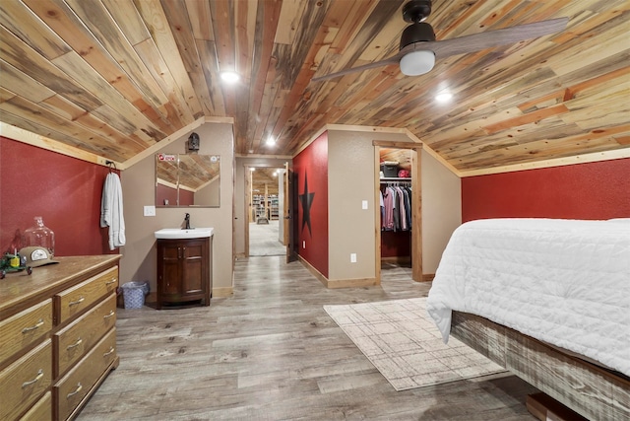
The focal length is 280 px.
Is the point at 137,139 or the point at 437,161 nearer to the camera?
the point at 137,139

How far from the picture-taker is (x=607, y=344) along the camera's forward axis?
102cm

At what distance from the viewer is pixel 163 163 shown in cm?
353

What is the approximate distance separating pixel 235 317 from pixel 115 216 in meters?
1.71

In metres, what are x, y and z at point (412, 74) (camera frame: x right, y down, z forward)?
(0.60, -0.83, 1.69)

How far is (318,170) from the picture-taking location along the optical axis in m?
4.54

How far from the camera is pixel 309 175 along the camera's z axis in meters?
5.12

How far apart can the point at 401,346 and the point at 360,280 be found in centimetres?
179

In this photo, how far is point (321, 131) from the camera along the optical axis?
4.26 m

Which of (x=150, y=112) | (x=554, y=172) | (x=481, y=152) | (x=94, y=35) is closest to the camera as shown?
(x=94, y=35)

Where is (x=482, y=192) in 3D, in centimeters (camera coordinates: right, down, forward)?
(251, -27, 414)

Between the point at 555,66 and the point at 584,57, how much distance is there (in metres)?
0.18

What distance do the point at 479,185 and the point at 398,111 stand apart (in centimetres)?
183

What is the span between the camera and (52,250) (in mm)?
1982

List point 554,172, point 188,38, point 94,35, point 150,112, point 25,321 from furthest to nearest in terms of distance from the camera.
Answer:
point 554,172 > point 150,112 > point 188,38 > point 94,35 > point 25,321

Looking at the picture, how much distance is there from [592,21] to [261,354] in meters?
3.19

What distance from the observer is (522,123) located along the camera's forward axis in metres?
2.95

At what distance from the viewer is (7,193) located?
1.76m

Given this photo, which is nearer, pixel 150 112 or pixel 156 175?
pixel 150 112

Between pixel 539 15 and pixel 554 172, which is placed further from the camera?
pixel 554 172

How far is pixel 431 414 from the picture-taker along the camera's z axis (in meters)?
1.54

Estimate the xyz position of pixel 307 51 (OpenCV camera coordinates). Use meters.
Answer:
(-0.06, -1.21, 2.10)

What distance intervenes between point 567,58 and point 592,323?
2040mm
